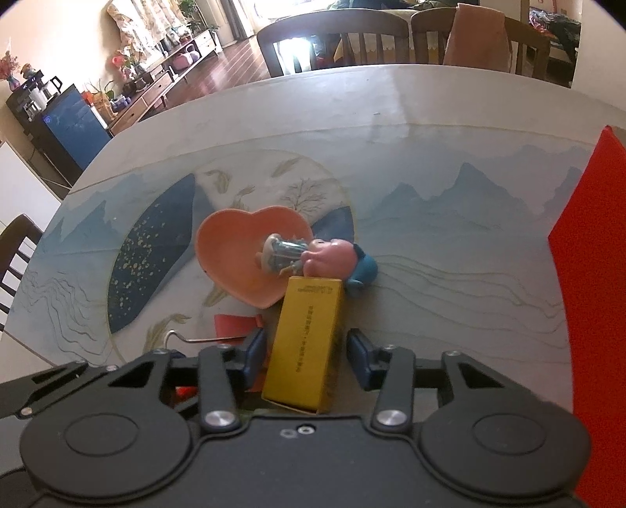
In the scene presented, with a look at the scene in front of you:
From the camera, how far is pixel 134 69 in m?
2.061

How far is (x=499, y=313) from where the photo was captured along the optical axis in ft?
0.505

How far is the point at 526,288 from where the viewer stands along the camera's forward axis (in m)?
0.155

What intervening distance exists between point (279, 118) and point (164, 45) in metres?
3.599

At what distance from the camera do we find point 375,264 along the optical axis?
176 millimetres

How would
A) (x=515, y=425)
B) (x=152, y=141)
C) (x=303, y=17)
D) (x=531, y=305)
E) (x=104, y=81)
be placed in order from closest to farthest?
(x=515, y=425) < (x=531, y=305) < (x=152, y=141) < (x=303, y=17) < (x=104, y=81)

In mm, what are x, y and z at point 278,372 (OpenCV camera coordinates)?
(-14, 52, 139)

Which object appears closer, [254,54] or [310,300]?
[310,300]

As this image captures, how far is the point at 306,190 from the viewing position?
0.244 m

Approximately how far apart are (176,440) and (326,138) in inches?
11.34

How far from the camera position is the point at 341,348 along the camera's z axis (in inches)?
6.52

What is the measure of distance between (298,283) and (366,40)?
863mm

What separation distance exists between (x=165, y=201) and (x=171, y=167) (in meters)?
0.066

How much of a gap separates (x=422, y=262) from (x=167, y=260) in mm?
210

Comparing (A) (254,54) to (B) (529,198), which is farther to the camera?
(A) (254,54)

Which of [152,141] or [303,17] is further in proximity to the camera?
[303,17]

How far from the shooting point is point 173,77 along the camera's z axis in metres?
2.473

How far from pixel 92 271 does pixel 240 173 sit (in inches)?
8.03

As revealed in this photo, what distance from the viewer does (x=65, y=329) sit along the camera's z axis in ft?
0.778

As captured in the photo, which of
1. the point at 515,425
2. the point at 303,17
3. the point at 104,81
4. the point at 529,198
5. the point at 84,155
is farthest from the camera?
the point at 104,81

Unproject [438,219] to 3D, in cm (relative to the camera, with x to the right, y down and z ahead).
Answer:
(9.7, -3.6, 19.9)

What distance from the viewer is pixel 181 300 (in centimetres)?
21.7

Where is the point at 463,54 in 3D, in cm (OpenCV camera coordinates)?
(44.1, -60.1, 56.8)
